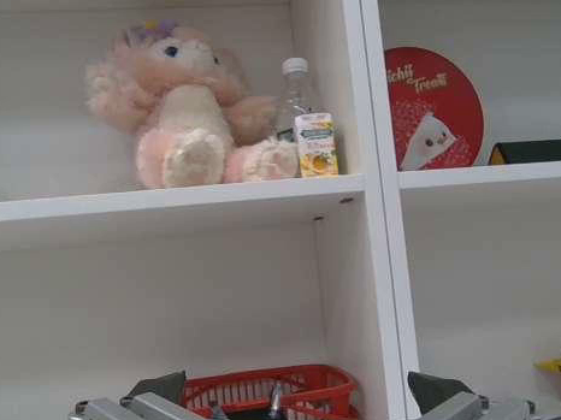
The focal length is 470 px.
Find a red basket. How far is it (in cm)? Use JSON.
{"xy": [252, 389], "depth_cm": 68.3}
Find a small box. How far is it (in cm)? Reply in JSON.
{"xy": [313, 128], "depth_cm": 51.7}
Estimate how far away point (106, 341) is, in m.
0.667
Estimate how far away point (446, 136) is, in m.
0.671
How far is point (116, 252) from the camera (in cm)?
67.2
